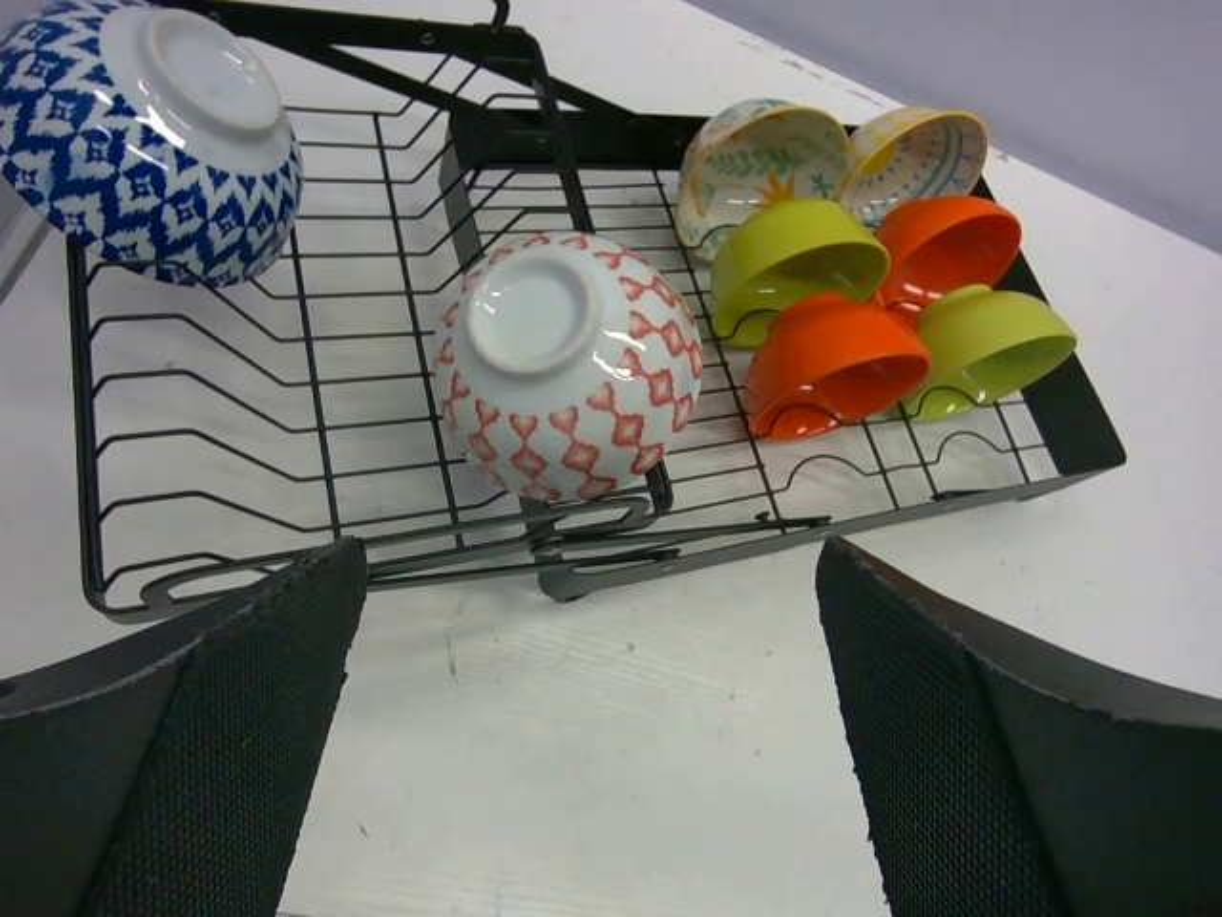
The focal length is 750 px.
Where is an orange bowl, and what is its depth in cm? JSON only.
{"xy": [837, 362], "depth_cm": 39.0}
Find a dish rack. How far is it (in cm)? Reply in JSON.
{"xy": [260, 421], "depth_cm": 38.2}
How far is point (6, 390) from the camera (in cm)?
35.2
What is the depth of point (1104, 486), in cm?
58.0
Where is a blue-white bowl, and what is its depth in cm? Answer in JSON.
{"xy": [146, 134], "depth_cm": 24.7}
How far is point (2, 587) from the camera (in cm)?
32.4
